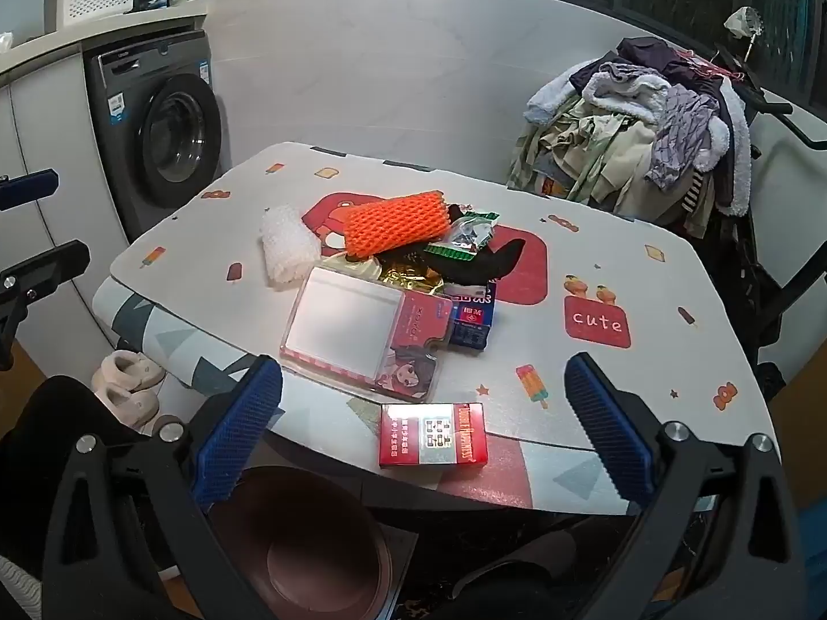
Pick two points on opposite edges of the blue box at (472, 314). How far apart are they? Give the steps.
True span ≈ 4.0 cm
Edges: (453, 312), (492, 317)
Apparent span = √((492 − 453)² + (317 − 312)²) = 39 px
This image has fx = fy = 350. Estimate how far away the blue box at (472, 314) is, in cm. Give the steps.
Depth = focal length × true span / apparent span = 350 × 4.0 / 39 = 35.9 cm
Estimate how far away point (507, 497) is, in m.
0.25
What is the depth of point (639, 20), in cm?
102.6
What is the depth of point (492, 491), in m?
0.25
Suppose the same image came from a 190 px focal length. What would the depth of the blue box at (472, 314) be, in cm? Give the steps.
Depth = focal length × true span / apparent span = 190 × 4.0 / 39 = 19.5 cm
